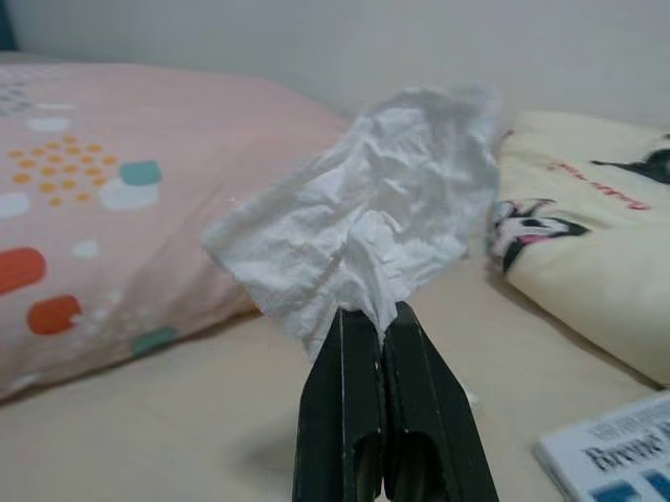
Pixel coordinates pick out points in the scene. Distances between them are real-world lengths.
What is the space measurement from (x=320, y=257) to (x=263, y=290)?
1.8 centimetres

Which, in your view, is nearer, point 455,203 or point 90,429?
point 455,203

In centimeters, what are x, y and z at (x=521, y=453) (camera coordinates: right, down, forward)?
(11.1, 12.2, 24.8)

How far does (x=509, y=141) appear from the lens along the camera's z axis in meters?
0.684

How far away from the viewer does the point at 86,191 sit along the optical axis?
0.262 metres

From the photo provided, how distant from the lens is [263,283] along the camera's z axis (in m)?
0.115

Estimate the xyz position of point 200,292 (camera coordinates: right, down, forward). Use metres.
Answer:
(-0.087, 0.031, 0.280)

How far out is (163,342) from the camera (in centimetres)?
28.4

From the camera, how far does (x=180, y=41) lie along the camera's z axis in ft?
2.928

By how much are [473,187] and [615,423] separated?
0.761ft

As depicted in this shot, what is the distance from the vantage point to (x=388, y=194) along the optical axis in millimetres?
116

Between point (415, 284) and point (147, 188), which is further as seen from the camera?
point (147, 188)

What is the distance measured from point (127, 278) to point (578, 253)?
1.103ft

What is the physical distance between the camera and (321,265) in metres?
0.111

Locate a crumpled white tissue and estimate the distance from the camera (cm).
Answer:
[365,224], 11.3 cm

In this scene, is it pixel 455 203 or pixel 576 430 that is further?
pixel 576 430

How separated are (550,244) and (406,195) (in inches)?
11.76

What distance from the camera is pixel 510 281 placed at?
1.241 ft
